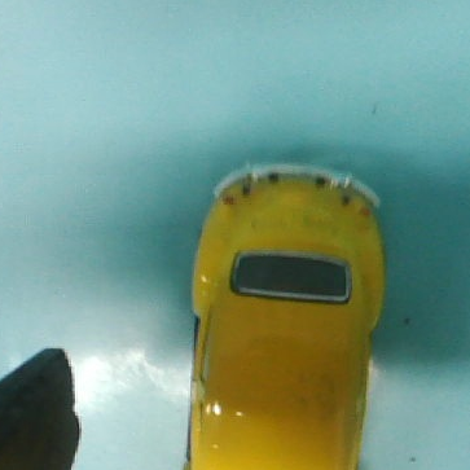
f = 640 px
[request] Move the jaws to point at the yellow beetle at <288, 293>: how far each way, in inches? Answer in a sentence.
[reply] Move the gripper 0.2 in right and 0.4 in up.
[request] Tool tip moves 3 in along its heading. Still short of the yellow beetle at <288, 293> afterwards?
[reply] no
